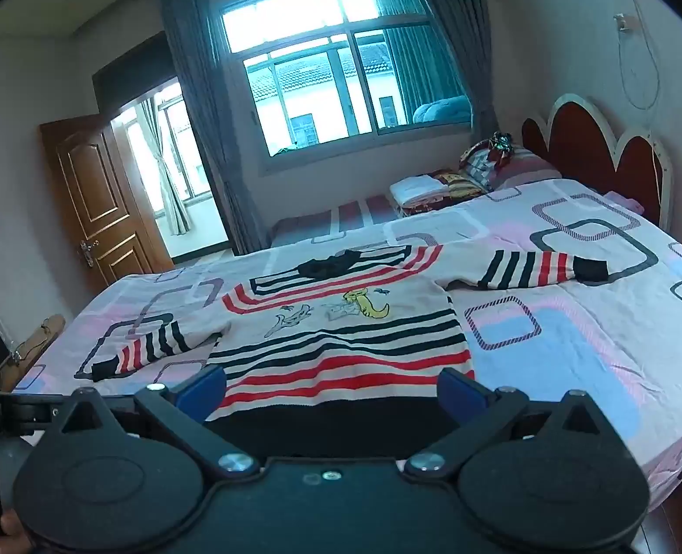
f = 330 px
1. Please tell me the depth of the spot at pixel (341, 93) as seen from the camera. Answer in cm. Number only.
333.0
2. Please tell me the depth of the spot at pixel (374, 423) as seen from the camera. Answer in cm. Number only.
35.0
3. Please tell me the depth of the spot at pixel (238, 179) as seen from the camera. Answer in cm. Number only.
215.9
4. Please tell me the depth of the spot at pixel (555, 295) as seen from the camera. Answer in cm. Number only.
46.2
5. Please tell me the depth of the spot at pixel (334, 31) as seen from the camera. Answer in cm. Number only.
184.3
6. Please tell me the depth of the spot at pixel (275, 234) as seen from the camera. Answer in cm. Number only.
231.2
